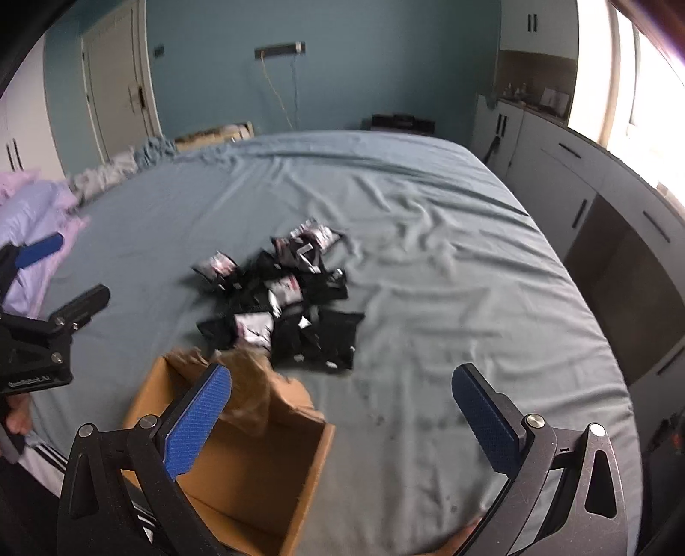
Distance, the blue sheet @ x=428, y=265 to the open brown cardboard box @ x=240, y=466? Answer: 364 millimeters
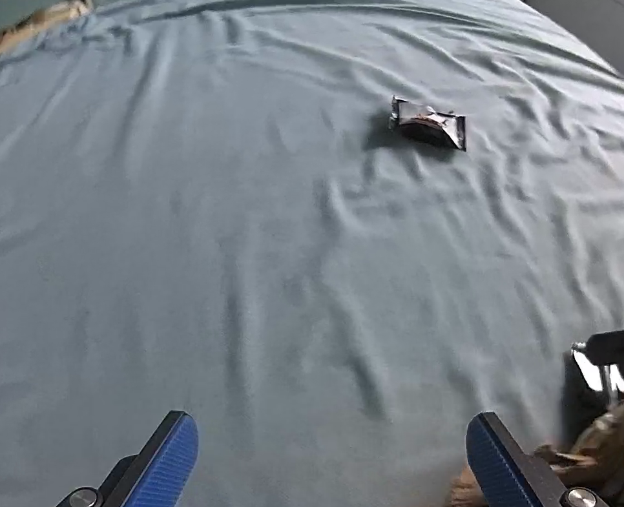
Distance, the spot at x=228, y=464 to the dark snack packet @ x=429, y=122? Answer: 298 millimeters
